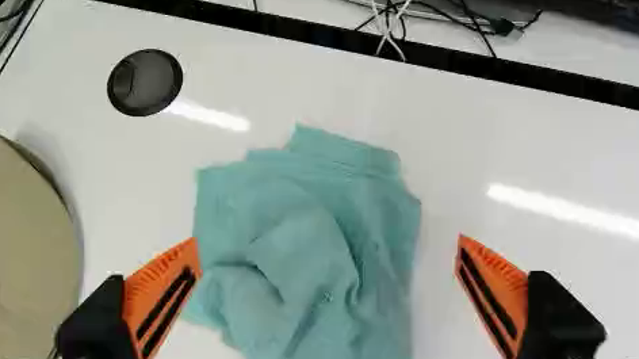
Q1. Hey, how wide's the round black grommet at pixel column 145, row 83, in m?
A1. 0.089 m

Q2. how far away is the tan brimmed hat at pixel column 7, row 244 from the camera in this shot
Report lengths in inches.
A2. 12.0 in

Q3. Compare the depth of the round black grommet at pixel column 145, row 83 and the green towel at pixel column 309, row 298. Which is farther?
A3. the round black grommet

